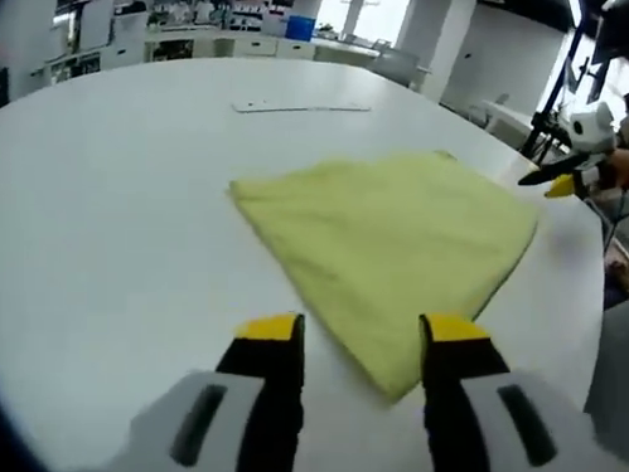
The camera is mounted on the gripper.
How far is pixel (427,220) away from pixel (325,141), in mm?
188 mm
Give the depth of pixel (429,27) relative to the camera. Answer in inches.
113.1 in
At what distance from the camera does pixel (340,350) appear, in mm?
154 mm
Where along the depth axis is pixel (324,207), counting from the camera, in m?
0.246 m
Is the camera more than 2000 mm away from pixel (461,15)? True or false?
true
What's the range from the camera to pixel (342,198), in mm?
261 mm
